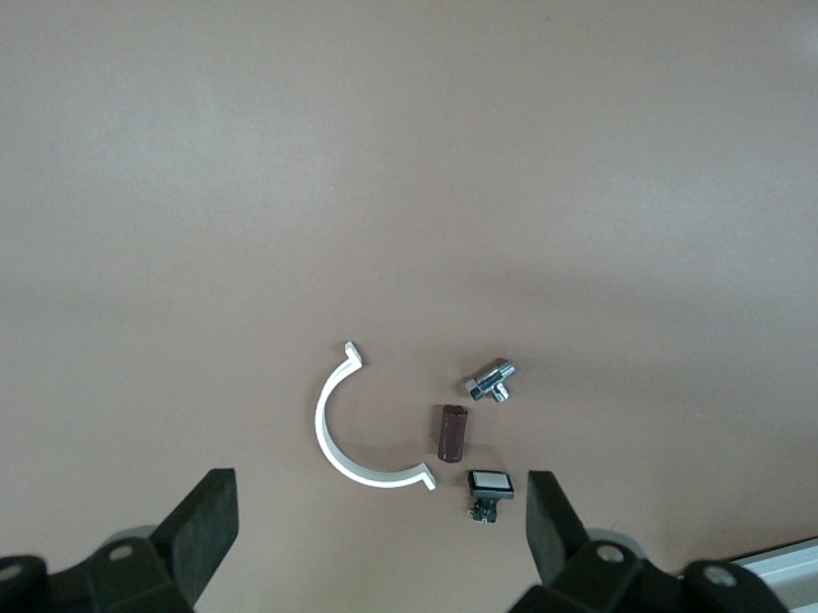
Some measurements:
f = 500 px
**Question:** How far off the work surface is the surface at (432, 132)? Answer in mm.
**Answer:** It's 0 millimetres up.

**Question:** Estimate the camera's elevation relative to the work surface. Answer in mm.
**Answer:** The camera is at 552 millimetres.

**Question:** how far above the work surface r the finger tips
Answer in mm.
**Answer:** I'd estimate 403 millimetres.

